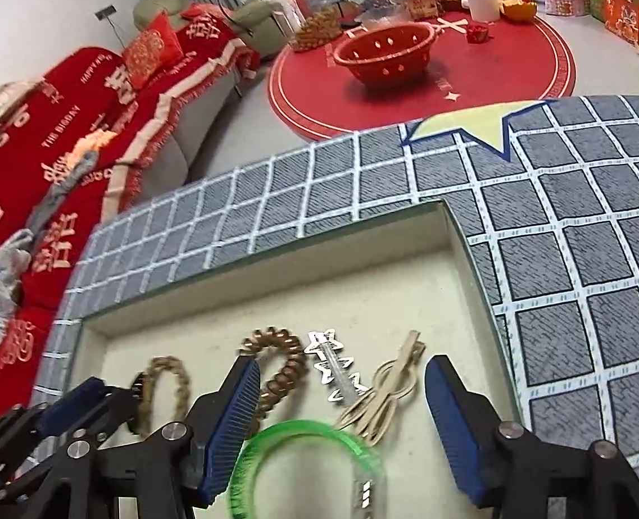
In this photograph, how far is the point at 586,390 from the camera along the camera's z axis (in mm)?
108

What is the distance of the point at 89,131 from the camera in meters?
1.360

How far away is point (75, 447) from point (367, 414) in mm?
116

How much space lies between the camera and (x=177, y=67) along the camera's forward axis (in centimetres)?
143.0

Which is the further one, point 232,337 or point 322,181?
point 322,181

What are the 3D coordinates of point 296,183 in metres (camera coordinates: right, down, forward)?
(-0.019, -0.061, 0.272)

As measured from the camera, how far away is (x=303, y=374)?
16.7cm

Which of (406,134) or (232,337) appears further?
(406,134)

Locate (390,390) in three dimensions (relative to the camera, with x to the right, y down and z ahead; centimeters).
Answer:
(3.1, 5.7, 14.2)

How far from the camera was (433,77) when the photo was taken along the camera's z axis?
50.6 cm

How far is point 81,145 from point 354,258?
1.429 m

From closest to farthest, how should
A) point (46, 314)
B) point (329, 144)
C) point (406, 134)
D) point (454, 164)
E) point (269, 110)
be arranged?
point (454, 164) < point (406, 134) < point (329, 144) < point (46, 314) < point (269, 110)

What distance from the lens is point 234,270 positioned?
19.4cm

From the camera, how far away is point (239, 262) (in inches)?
7.50

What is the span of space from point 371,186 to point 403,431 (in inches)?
6.23

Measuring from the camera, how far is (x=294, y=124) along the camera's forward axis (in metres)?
0.581

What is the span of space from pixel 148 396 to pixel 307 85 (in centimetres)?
66.4

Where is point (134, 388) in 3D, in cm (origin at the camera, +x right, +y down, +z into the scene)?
(-12.6, 8.5, 19.7)

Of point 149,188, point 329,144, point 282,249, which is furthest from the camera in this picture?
point 149,188

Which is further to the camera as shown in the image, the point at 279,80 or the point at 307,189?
the point at 279,80

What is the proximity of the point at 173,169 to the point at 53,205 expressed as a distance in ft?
1.627

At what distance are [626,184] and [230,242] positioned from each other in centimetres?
28.3

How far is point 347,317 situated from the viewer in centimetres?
17.8
